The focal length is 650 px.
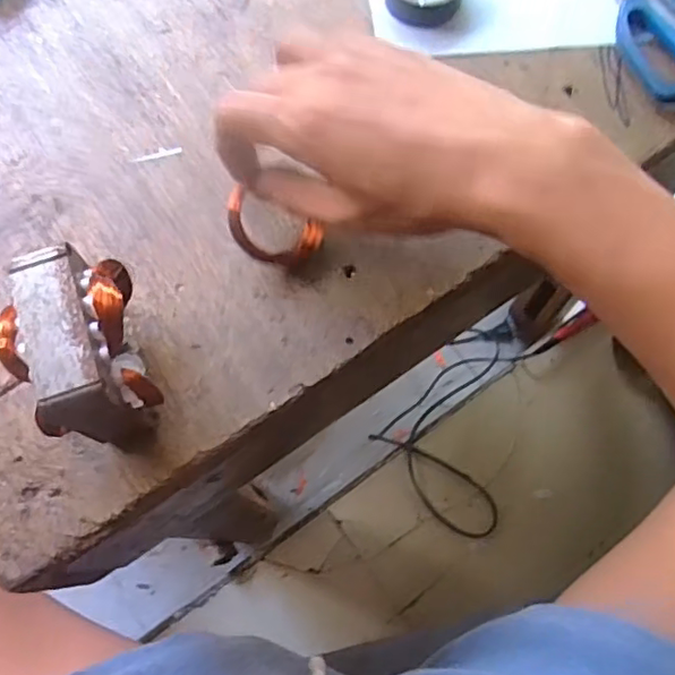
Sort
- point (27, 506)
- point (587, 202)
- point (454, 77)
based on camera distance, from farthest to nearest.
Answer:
1. point (27, 506)
2. point (454, 77)
3. point (587, 202)

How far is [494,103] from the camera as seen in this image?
26.2 centimetres

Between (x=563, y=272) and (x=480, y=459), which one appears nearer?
(x=563, y=272)

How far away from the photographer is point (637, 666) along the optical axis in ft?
1.23

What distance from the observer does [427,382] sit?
3.312 feet

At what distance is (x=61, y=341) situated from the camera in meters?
0.27

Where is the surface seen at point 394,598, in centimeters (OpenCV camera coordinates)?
(6.8, 31.0, 76.0)

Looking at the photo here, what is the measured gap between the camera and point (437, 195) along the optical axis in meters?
0.26

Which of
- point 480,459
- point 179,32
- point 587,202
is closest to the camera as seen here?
point 587,202

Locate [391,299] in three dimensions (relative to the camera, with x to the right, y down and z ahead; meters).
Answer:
(0.029, -0.020, 0.349)

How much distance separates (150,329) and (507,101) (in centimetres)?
20.8

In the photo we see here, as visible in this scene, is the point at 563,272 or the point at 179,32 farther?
the point at 179,32

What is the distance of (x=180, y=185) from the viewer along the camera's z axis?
1.227 feet

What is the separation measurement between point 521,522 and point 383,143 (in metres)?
0.63

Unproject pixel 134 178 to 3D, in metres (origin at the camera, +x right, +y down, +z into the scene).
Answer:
(-0.116, -0.090, 0.375)

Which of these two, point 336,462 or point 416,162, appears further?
point 336,462

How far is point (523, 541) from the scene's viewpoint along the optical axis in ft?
2.51

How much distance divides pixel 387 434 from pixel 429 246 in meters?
0.63

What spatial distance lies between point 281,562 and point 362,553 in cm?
9.9

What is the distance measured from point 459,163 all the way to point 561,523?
623 millimetres

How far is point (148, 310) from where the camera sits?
34.9cm

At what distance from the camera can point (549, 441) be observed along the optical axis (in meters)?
0.81

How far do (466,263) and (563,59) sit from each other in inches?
5.95
